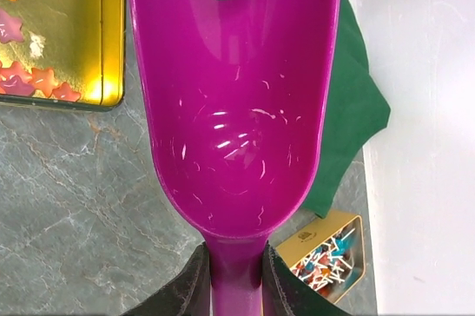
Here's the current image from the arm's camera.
**Question:** Is the gold tin @ (73, 36) less than 0.5 meters from where the fingers end?
**Answer:** Yes.

**Question:** Determine which is closer to the fingertips between the green cloth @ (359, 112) and the purple scoop.
**Answer:** The purple scoop.

